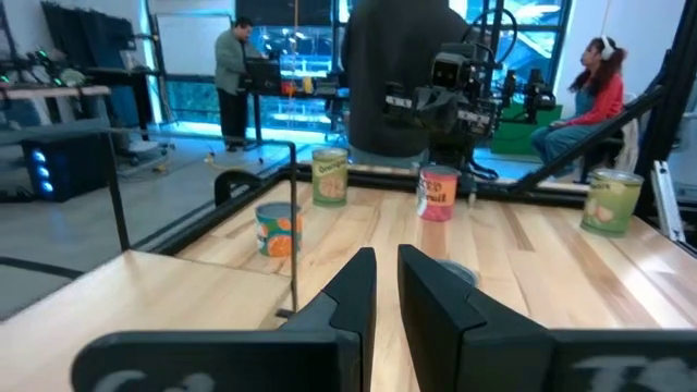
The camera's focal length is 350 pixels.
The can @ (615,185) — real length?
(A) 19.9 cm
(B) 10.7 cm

B

